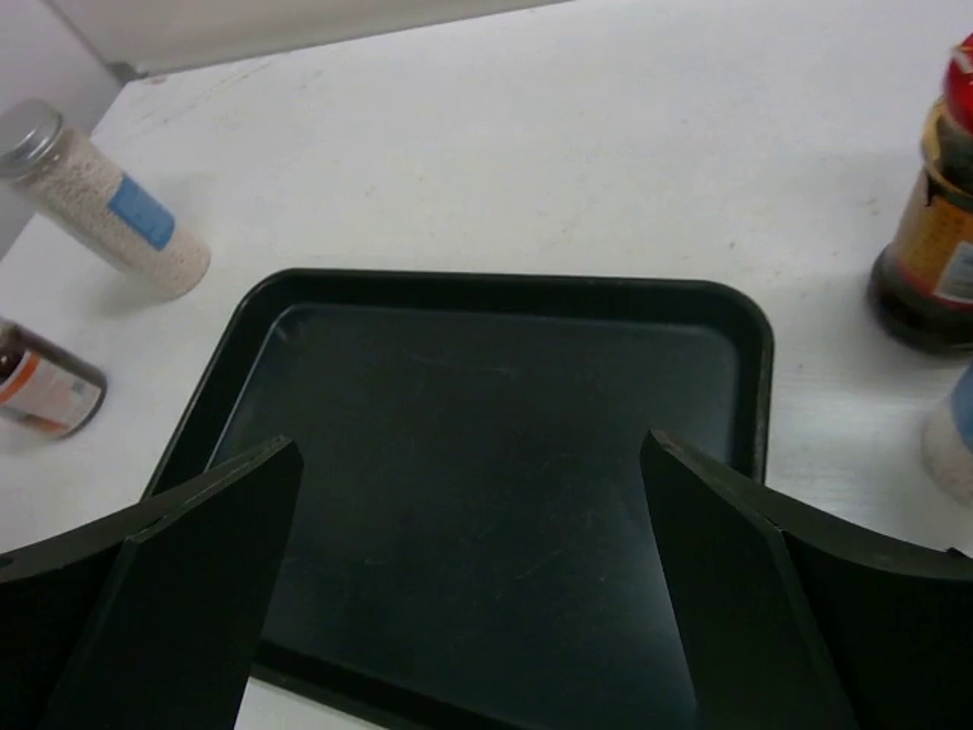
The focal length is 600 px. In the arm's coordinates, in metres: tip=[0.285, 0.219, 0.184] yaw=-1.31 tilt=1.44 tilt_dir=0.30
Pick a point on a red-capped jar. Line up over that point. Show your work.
Red-capped jar: at (920, 289)
Going straight down, the gripper lands at: (590, 586)
Gap right in the image ≈ 0.161 m
Gap up in the image ≈ 0.098 m
Image right, in the arm's axes = (cos(yaw), sin(yaw)) = (cos(-1.31), sin(-1.31)) = (0.258, -0.966)
Image up, in the arm's axes = (-sin(yaw), cos(yaw)) = (0.966, 0.258)
Move = gap right × image right + gap up × image up = 0.161 × (0.258, -0.966) + 0.098 × (0.966, 0.258) = (0.136, -0.130) m
Target = tip + move = (0.285, 0.219) + (0.136, -0.130) = (0.421, 0.089) m
Length of the move = √(0.136² + (-0.130)²) = 0.188 m
Lined up before the move (within 0.02 m)? 0.188 ≥ 0.02, so no
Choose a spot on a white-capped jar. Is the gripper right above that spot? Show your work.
White-capped jar: at (52, 163)
Going straight down, the gripper lands at: (590, 586)
Gap right in the image ≈ -0.289 m
Gap up in the image ≈ 0.250 m
Image right, in the arm's axes = (cos(yaw), sin(yaw)) = (cos(-1.31), sin(-1.31)) = (0.258, -0.966)
Image up, in the arm's axes = (-sin(yaw), cos(yaw)) = (0.966, 0.258)
Move = gap right × image right + gap up × image up = -0.289 × (0.258, -0.966) + 0.250 × (0.966, 0.258) = (0.167, 0.344) m
Target = tip + move = (0.285, 0.219) + (0.167, 0.344) = (0.452, 0.563) m
Length of the move = √(0.167² + 0.344²) = 0.382 m
Lined up (within 0.02 m)? 0.382 ≥ 0.02, so no
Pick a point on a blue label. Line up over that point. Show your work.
Blue label: at (129, 204)
Going straight down, the gripper lands at: (590, 586)
Gap right in the image ≈ -0.285 m
Gap up in the image ≈ 0.266 m
Image right, in the arm's axes = (cos(yaw), sin(yaw)) = (cos(-1.31), sin(-1.31)) = (0.258, -0.966)
Image up, in the arm's axes = (-sin(yaw), cos(yaw)) = (0.966, 0.258)
Move = gap right × image right + gap up × image up = -0.285 × (0.258, -0.966) + 0.266 × (0.966, 0.258) = (0.183, 0.344) m
Target = tip + move = (0.285, 0.219) + (0.183, 0.344) = (0.468, 0.563) m
Length of the move = √(0.183² + 0.344²) = 0.390 m
Lined up before the move (within 0.02 m)? 0.390 ≥ 0.02, so no
